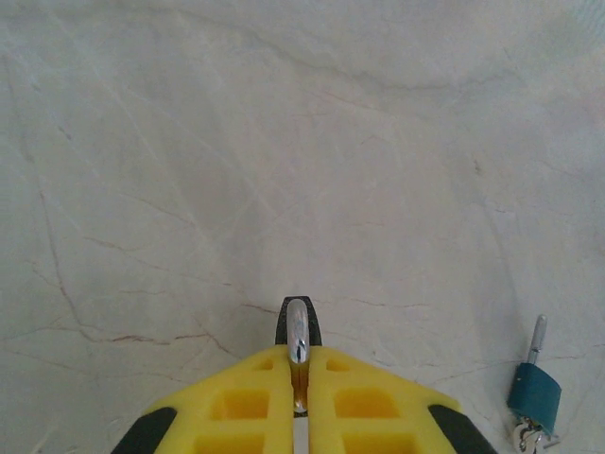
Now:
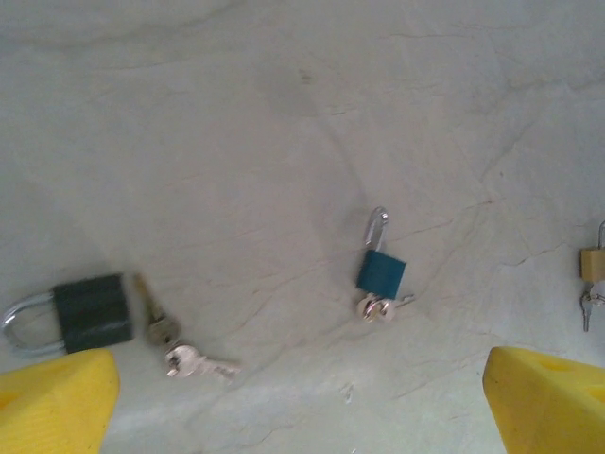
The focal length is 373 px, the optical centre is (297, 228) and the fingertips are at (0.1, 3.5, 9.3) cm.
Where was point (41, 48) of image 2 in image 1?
[280, 54]
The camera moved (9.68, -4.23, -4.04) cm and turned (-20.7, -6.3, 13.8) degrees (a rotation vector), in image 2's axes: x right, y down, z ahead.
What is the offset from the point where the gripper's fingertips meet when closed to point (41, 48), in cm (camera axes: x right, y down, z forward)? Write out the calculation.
Same point in image 1: (280, 54)
Lens distortion: small
With the camera's turn undone = (280, 54) rotated by (20.7, 6.3, -13.8) degrees = (250, -143)
Disparity in x = 250 − 41 = 209 px
Pixels from centre = 250 − 297 = -47 px
Depth = (focal length × move right − pixels from centre × move ahead) / disparity = (373 × 9.68 − (-47) × (-4.04)) / 209 = (3610.64 − 189.88) / 209 = 3420.76 / 209 = 16.4 cm
Right of the camera ≈ -11.4 cm
Down from the camera ≈ -8.0 cm
Offset = (right, down, depth) − fingertips = (-11.4, -8.0, 16.4) − (0.1, 3.5, 9.3) = (-11.5, -11.5, 7.1) cm
Between the fingers? no
